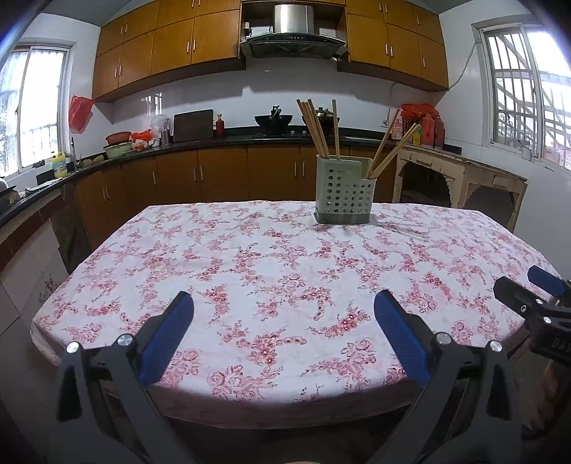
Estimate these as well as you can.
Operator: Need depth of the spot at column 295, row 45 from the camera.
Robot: Roughly 1327 mm.
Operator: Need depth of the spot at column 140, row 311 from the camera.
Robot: Roughly 233 mm.
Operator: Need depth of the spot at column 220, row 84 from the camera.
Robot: Roughly 1714 mm.
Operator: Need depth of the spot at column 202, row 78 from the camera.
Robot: Roughly 1664 mm.
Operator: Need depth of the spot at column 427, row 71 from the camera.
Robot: Roughly 1321 mm.
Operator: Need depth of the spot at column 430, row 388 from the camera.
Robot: Roughly 43 mm.
